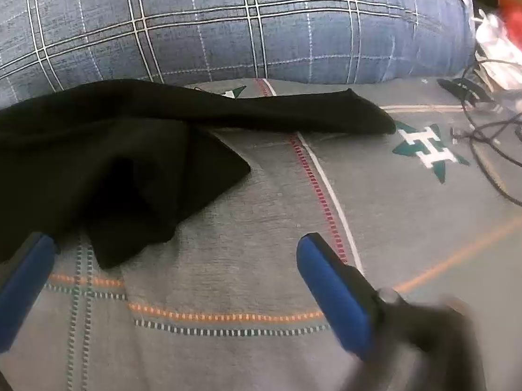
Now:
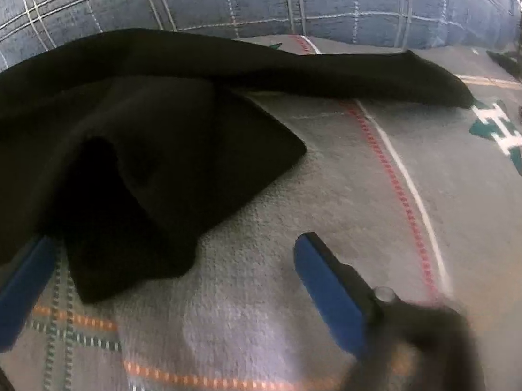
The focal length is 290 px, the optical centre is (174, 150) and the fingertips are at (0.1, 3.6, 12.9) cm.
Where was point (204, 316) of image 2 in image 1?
[181, 273]
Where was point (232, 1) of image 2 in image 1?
[207, 51]
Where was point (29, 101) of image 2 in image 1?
[48, 131]
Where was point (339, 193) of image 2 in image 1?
[273, 198]
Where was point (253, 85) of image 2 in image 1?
[218, 124]
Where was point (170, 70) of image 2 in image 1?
[158, 114]
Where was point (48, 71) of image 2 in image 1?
[64, 107]
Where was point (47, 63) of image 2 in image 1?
[63, 102]
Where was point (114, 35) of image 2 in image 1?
[116, 84]
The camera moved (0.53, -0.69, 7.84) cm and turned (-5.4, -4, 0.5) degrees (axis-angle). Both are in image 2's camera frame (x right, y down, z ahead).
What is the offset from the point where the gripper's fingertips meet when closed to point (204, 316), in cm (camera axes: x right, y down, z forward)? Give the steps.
Match in image 1: (181, 273)
Lens distortion: too large to triangulate
Depth by eye ≈ 11.1 cm
Right of the camera ≈ 1.3 cm
Down from the camera ≈ 7.3 cm
From the fingertips = (right, down, depth) - fingertips = (1.3, 7.3, 11.1) - (0.1, 3.6, 12.9) = (1.2, 3.7, -1.8) cm
Between the fingers? no
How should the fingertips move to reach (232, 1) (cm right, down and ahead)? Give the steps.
Match in image 1: (207, 51)
Lens distortion: too large to triangulate
Depth by eye ≈ 29.1 cm
Right of the camera ≈ 6.5 cm
Down from the camera ≈ -16.9 cm
From the fingertips = (right, down, depth) - fingertips = (6.5, -16.9, 29.1) - (0.1, 3.6, 12.9) = (6.4, -20.5, 16.2) cm
Between the fingers? no
